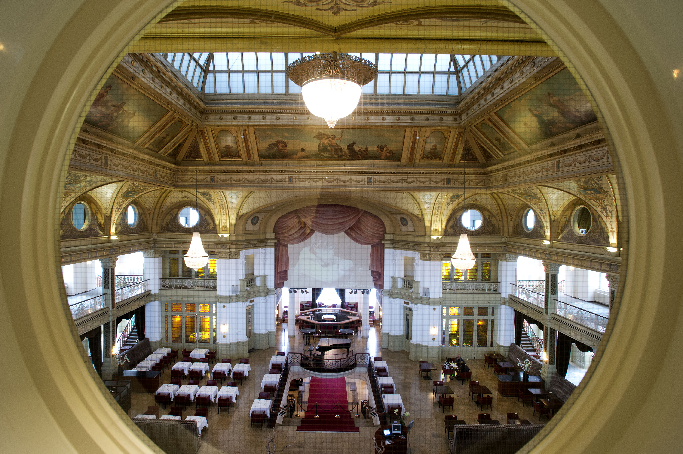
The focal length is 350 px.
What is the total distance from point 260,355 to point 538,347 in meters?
7.43

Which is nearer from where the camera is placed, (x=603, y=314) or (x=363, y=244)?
(x=603, y=314)

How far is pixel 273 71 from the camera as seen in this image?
6.21 m

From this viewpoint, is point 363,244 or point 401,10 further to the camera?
point 363,244

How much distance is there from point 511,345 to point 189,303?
908cm

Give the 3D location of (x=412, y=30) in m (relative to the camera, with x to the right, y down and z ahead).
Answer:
(0.50, -1.40, 2.53)

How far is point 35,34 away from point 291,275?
31.8 feet

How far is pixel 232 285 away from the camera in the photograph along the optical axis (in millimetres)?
9908

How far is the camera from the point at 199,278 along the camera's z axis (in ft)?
32.9

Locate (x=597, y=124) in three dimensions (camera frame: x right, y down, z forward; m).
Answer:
(3.36, -1.36, 4.81)

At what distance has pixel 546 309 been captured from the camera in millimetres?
8556

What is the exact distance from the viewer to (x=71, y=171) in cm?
471

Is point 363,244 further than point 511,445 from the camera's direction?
Yes

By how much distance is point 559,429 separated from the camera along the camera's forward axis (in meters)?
1.05

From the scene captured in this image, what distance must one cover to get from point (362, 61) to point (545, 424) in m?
2.82

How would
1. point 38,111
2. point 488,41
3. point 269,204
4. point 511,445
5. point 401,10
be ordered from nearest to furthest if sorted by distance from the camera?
point 38,111, point 401,10, point 488,41, point 511,445, point 269,204

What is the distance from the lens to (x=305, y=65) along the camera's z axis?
9.74 feet

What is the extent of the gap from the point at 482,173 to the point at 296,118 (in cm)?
428

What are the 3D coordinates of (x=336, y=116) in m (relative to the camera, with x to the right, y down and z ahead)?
(-0.05, -0.93, 2.95)

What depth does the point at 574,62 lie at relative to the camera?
1.00 m

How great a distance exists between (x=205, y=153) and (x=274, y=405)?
5446mm

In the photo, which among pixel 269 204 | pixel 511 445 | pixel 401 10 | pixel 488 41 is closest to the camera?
pixel 401 10

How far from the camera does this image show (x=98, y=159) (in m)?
5.11
